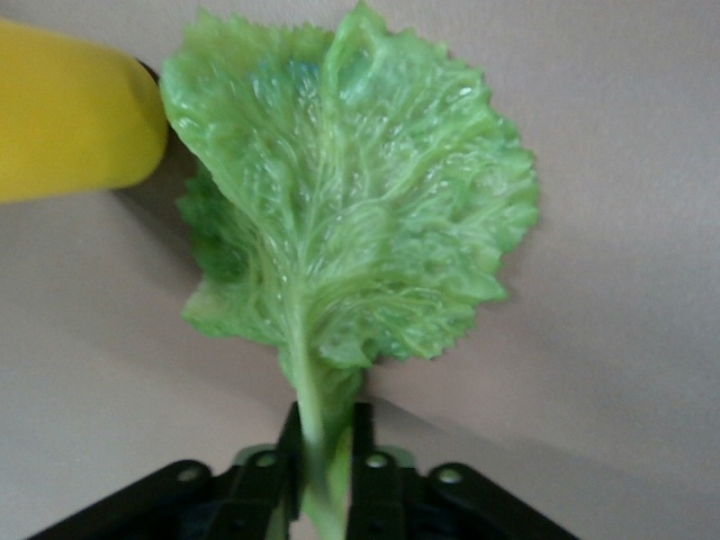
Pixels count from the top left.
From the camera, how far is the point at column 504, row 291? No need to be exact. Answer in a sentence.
The camera is 5 inches from the point at column 504, row 291.
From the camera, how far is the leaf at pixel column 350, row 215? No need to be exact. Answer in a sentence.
The camera is 5 inches from the leaf at pixel column 350, row 215.
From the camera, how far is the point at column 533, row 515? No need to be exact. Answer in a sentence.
The camera is 4 inches from the point at column 533, row 515.
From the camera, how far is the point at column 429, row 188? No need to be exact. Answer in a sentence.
The camera is 5 inches from the point at column 429, row 188.
